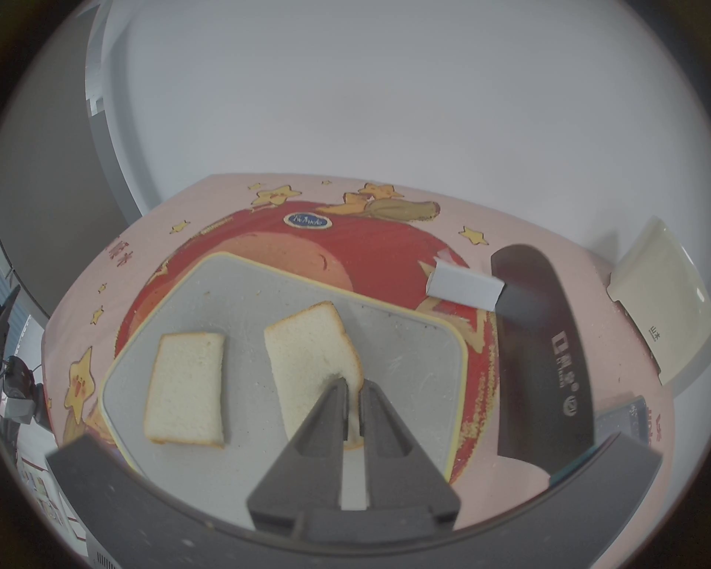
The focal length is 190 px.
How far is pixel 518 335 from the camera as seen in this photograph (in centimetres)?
10.1

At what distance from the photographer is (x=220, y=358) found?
0.349 feet

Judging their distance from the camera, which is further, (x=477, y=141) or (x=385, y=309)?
(x=477, y=141)

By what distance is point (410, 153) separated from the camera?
0.283m

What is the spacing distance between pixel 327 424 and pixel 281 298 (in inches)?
4.22

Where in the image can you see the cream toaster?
[663,296]

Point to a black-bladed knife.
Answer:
(544, 363)

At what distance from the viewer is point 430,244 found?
8.10 inches

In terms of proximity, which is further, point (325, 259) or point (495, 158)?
point (495, 158)

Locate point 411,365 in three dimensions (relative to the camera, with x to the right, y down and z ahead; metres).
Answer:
(0.037, 0.052, 0.115)

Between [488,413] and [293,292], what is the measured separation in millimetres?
165

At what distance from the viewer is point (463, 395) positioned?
0.330ft

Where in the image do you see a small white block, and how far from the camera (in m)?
(465, 286), 0.142 m

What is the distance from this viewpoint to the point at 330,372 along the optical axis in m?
0.088

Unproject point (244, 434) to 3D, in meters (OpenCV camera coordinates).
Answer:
(-0.062, 0.085, 0.082)

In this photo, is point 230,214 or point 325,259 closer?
point 325,259

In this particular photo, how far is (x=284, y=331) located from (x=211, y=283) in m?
0.112

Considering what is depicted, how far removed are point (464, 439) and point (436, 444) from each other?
0.019 m

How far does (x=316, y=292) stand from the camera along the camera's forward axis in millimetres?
154

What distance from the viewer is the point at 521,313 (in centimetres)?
10.4
